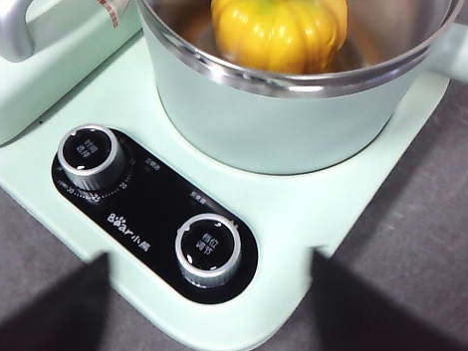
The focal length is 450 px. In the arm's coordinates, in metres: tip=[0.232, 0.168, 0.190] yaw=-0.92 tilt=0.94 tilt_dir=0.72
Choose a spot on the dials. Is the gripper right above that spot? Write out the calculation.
Dials: pixel (92, 157)
Going straight down, the gripper lands at: (225, 341)
Offset right in the picture: about -0.070 m
Offset up in the picture: about 0.088 m
Picture right, in the arm's axes = (cos(yaw), sin(yaw)) = (cos(-0.92), sin(-0.92)) = (0.606, -0.796)
Picture up, in the arm's axes = (-sin(yaw), cos(yaw)) = (0.796, 0.606)
Move = offset right * picture right + offset up * picture up = -0.070 * (0.606, -0.796) + 0.088 * (0.796, 0.606) = (0.028, 0.109) m
Goal = tip + move = (0.232, 0.168) + (0.028, 0.109) = (0.260, 0.277) m
Distance to move = sqrt(0.028^2 + 0.109^2) = 0.113 m
Lined up (within 0.02 m)? 0.113 >= 0.02, so no
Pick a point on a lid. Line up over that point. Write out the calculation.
Lid: pixel (300, 9)
Going straight down, the gripper lands at: (225, 341)
Offset right in the picture: about 0.045 m
Offset up in the picture: about 0.163 m
Picture right, in the arm's axes = (cos(yaw), sin(yaw)) = (cos(-0.92), sin(-0.92)) = (0.606, -0.796)
Picture up, in the arm's axes = (-sin(yaw), cos(yaw)) = (0.796, 0.606)
Move = offset right * picture right + offset up * picture up = 0.045 * (0.606, -0.796) + 0.163 * (0.796, 0.606) = (0.157, 0.063) m
Goal = tip + move = (0.232, 0.168) + (0.157, 0.063) = (0.389, 0.231) m
Distance to move = sqrt(0.157^2 + 0.063^2) = 0.169 m
Lined up to begin with (within 0.02 m)? 0.169 >= 0.02, so no
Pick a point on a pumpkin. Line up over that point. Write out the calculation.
Pumpkin: pixel (280, 14)
Going straight down, the gripper lands at: (225, 341)
Offset right in the picture: about 0.034 m
Offset up in the picture: about 0.160 m
Picture right, in the arm's axes = (cos(yaw), sin(yaw)) = (cos(-0.92), sin(-0.92)) = (0.606, -0.796)
Picture up, in the arm's axes = (-sin(yaw), cos(yaw)) = (0.796, 0.606)
Move = offset right * picture right + offset up * picture up = 0.034 * (0.606, -0.796) + 0.160 * (0.796, 0.606) = (0.148, 0.070) m
Goal = tip + move = (0.232, 0.168) + (0.148, 0.070) = (0.380, 0.238) m
Distance to move = sqrt(0.148^2 + 0.070^2) = 0.164 m
Lined up to begin with (within 0.02 m)? 0.164 >= 0.02, so no
